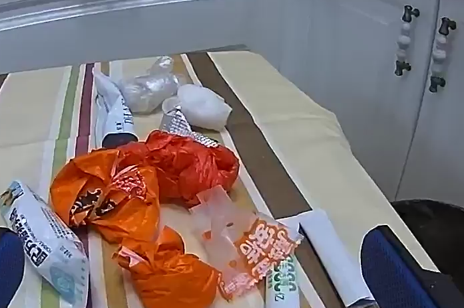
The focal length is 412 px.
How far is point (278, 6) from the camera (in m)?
0.892
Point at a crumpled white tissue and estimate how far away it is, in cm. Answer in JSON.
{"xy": [203, 103], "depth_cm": 37.3}
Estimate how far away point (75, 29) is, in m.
0.760
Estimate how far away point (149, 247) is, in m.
0.230
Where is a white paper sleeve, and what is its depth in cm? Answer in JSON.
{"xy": [332, 252], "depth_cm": 23.5}
